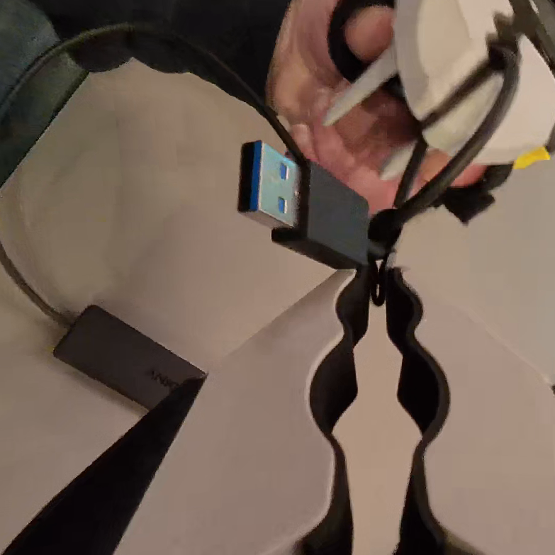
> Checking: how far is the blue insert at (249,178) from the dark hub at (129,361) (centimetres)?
Around 22 centimetres
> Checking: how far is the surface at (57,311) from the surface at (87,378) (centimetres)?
Around 4 centimetres
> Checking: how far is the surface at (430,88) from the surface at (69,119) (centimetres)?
Around 28 centimetres
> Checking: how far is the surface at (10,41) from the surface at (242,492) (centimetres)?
Around 37 centimetres
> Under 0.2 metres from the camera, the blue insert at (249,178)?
Yes
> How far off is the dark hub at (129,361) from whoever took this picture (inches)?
Around 13 inches
